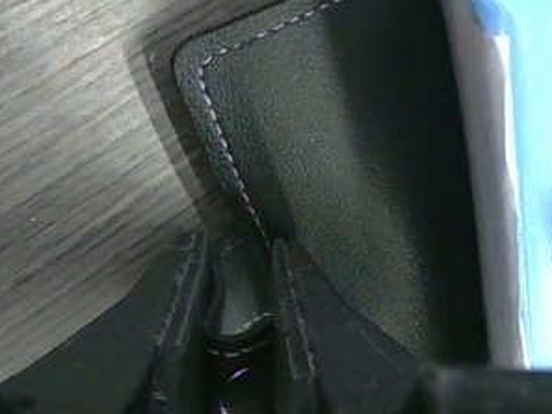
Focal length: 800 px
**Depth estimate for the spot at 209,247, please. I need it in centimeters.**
Depth: 14.6 centimeters.

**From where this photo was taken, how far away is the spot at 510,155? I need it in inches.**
Estimated at 5.5 inches.

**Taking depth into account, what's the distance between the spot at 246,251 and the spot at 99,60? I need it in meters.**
It comes to 0.044 meters.

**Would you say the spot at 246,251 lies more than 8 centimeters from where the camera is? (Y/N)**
Y

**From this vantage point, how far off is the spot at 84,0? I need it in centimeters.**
That's 12.5 centimeters.

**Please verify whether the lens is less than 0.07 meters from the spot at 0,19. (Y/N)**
N

